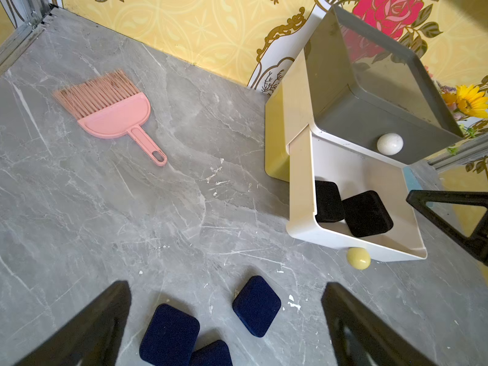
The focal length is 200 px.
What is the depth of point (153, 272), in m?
0.28
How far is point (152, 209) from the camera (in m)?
0.32
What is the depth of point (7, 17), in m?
0.38
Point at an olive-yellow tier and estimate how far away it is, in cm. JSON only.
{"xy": [275, 137], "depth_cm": 41.3}
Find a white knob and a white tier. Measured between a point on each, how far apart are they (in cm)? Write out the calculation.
White knob: pixel (390, 144), depth ~ 28.7 cm
White tier: pixel (303, 196), depth ~ 28.5 cm
Offset in the image plane ~ 14.1 cm
Depth offset = 28.7 - 28.5 = 0.2 cm
Total distance = sqrt(offset in the image plane**2 + depth offset**2) = sqrt(14.1**2 + 0.2**2) = 14.1 cm
